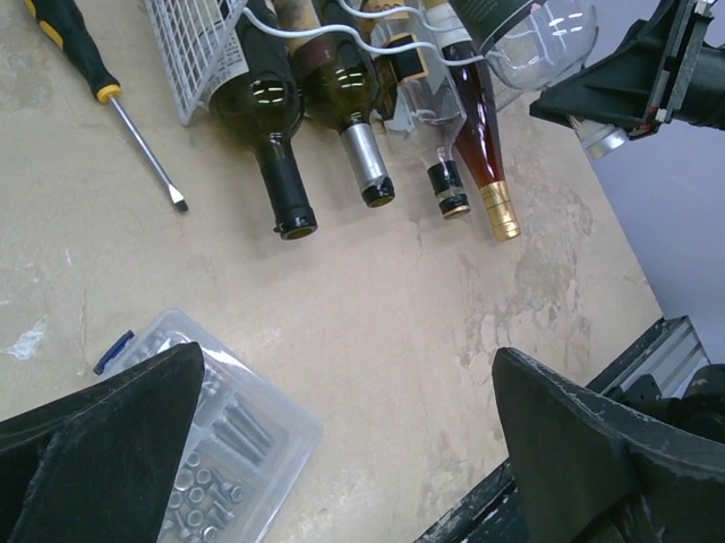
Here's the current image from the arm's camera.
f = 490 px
**Passing an item from the spot of the wine bottle at (479, 141) to the spot of the dark bottle at (256, 108), which image direction does it move: right or left?
A: left B: right**
A

**Suppose the robot wants the wine bottle at (479, 141) dead centre in its view. Should it rotate the camera right or left?
A: left B: right**
B

**Switching sharp focus from the wine bottle at (479, 141) to the dark bottle at (256, 108), should the focus distance move farther or nearer?
A: farther B: nearer**
B

